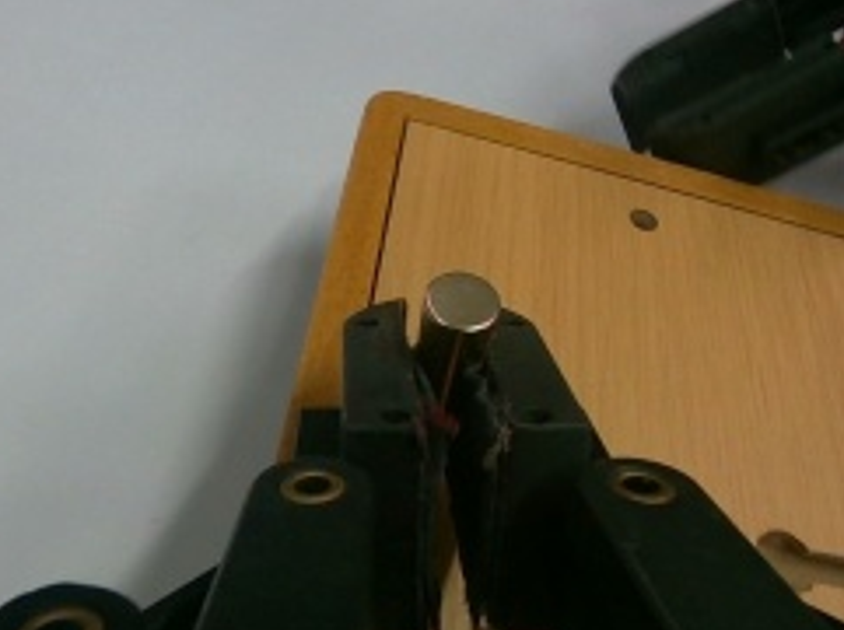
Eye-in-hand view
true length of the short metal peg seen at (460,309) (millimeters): 12
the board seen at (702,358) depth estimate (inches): 5.0
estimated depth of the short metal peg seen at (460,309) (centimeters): 8.5
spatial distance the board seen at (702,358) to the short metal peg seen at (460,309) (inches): 2.5
